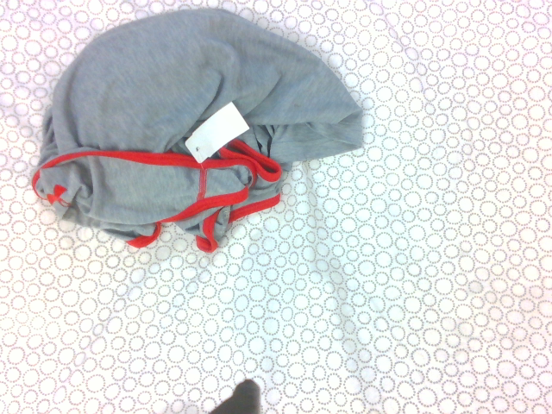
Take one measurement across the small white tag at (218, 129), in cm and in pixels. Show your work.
Real span: about 4.8 cm
Edge pixels: (189, 151), (240, 114)
Apparent span = sqrt((240 - 189)^2 + (151 - 114)^2) = 63 px
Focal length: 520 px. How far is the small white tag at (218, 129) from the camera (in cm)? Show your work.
Distance = focal length * real span / apparent span = 520 * 4.8 / 63 = 39.6 cm
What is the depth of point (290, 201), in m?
0.435
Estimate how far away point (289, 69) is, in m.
0.399
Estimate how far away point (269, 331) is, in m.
0.428
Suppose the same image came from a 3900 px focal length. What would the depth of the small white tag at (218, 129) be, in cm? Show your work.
Distance = focal length * real span / apparent span = 3900 * 4.8 / 63 = 297.1 cm
